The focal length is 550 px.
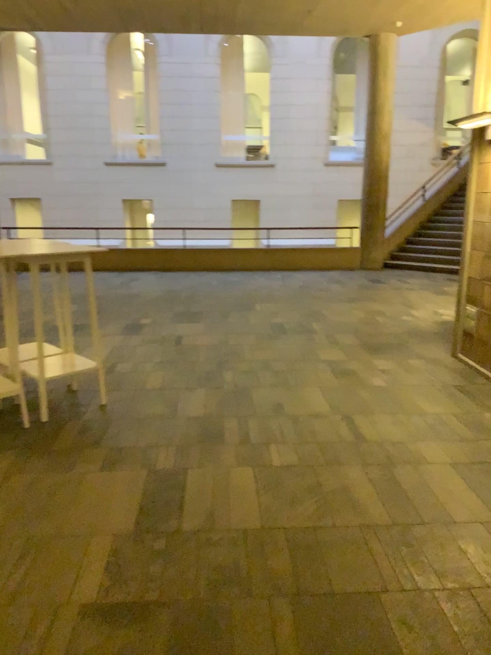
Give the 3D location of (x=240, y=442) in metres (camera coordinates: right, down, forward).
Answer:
(-0.03, 0.79, 3.51)

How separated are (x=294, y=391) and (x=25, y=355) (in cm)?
208

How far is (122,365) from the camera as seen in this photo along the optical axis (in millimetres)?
4980

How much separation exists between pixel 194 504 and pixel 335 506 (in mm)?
719

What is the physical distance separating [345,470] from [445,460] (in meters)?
0.63

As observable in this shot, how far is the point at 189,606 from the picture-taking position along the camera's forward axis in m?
2.11

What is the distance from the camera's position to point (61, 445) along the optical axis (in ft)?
11.4

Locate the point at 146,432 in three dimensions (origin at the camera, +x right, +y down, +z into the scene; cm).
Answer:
(-66, 75, 364)

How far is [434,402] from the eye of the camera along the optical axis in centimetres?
421

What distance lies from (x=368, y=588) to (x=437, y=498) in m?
0.85

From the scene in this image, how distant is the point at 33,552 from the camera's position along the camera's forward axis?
2416mm

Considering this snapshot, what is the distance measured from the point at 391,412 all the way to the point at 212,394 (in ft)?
4.49

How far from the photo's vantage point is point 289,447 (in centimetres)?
345

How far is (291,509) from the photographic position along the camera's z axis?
2.77 metres

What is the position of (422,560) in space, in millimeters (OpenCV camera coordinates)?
(770, 1041, 2375)

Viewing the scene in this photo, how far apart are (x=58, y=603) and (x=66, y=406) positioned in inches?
82.8

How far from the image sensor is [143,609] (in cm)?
209

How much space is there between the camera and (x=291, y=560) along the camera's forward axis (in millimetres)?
2375
